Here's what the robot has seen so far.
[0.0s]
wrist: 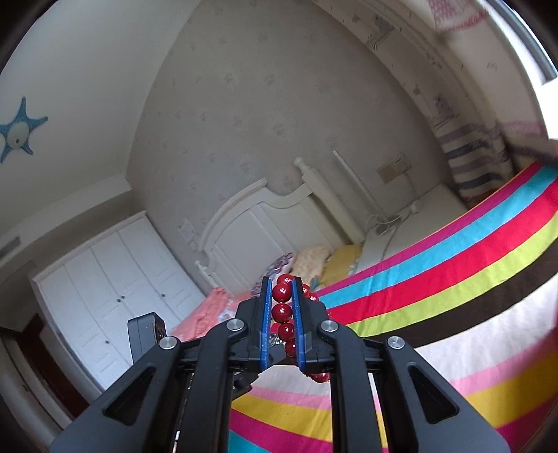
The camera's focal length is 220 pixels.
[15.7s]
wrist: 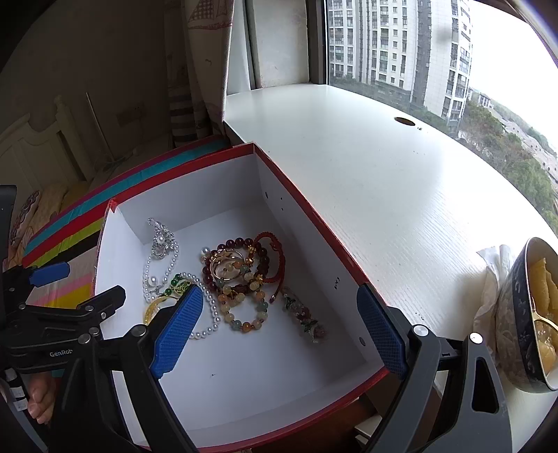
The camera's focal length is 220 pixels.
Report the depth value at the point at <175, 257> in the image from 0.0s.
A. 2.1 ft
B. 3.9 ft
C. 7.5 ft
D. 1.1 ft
C
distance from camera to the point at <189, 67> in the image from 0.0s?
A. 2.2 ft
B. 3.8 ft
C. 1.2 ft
B
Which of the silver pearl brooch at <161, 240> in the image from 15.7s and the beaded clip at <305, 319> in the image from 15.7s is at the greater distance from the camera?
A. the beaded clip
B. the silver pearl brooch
B
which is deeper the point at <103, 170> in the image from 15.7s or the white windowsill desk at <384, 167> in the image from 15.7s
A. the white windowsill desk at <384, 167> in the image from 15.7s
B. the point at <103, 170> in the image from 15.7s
B
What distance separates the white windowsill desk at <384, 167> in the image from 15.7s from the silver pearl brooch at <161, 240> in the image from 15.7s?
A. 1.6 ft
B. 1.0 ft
B
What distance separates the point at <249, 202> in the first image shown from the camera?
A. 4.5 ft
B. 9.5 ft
A
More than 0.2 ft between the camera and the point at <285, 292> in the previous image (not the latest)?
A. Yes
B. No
A
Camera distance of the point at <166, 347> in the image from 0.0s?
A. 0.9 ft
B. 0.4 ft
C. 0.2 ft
C
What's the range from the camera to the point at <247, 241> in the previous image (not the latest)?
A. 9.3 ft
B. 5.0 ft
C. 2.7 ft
B
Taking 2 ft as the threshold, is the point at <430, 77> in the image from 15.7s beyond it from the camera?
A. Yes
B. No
B
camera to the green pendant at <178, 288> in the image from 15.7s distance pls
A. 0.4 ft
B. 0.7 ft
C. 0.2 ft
B
